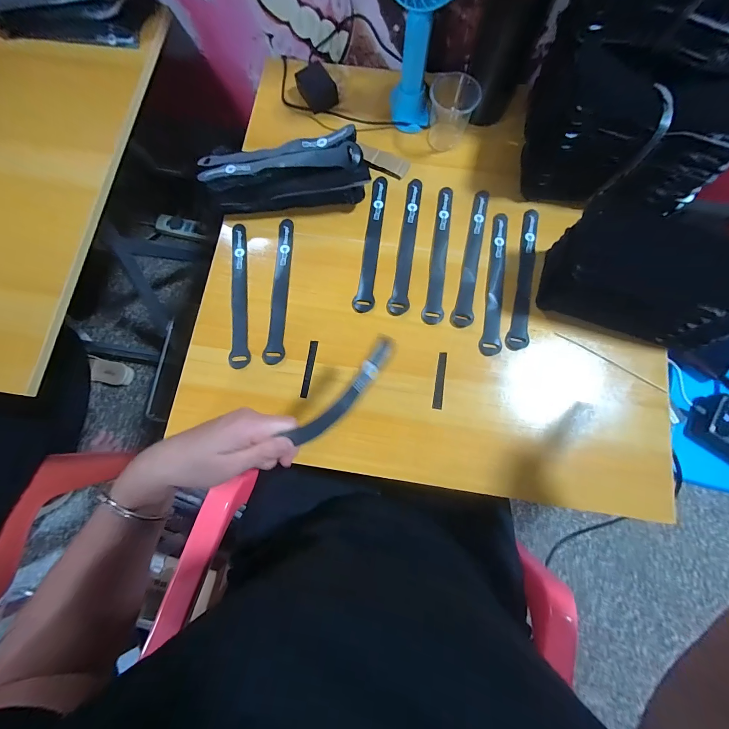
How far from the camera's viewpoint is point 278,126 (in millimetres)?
488

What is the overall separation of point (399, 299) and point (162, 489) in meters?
0.33

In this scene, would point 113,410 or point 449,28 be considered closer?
point 449,28

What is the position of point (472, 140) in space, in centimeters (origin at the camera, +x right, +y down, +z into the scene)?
(16.7, -34.6, 48.5)

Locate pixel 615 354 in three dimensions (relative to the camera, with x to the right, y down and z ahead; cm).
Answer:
(31.7, -1.3, 39.6)

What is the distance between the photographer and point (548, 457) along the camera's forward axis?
38.0cm

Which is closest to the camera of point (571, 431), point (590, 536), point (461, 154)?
point (571, 431)

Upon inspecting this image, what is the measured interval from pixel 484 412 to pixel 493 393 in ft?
0.09

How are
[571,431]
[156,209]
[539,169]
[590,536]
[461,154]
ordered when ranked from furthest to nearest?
[156,209]
[590,536]
[461,154]
[539,169]
[571,431]

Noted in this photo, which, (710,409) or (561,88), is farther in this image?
(710,409)

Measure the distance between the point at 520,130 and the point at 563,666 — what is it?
71.1 cm

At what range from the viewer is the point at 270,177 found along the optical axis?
39.5 centimetres

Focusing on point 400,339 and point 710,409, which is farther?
point 710,409

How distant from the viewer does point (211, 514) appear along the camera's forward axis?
38.0 centimetres

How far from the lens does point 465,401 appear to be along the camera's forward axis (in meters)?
0.38

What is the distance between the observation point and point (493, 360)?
39.2 centimetres

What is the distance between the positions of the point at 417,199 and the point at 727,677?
1.797 feet

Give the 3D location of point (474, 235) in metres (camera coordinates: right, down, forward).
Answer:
(0.153, -0.179, 0.436)

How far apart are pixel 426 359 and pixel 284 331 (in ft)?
0.61

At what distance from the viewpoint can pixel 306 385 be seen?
0.39 metres

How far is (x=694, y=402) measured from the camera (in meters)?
0.47

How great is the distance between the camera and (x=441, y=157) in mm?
474

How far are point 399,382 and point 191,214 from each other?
3.480 feet
